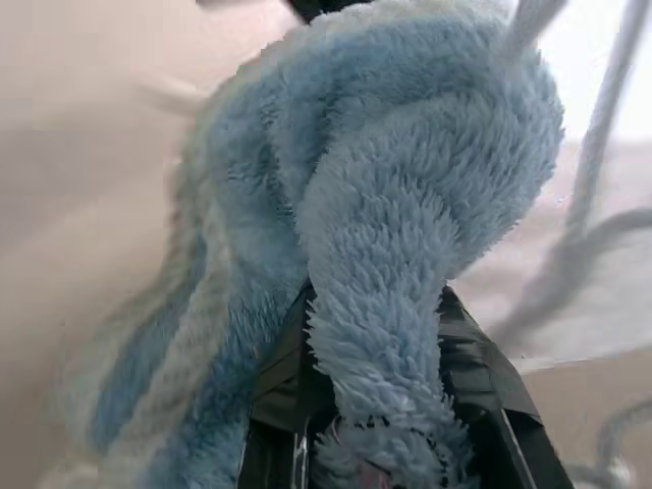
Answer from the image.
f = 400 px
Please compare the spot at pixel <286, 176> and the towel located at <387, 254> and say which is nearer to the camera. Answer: the towel located at <387, 254>
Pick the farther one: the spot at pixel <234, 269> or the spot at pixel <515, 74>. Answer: the spot at pixel <234, 269>
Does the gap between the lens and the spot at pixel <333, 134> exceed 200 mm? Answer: no
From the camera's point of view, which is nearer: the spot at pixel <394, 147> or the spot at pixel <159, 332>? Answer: the spot at pixel <394, 147>
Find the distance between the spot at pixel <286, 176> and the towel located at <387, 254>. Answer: approx. 34 mm
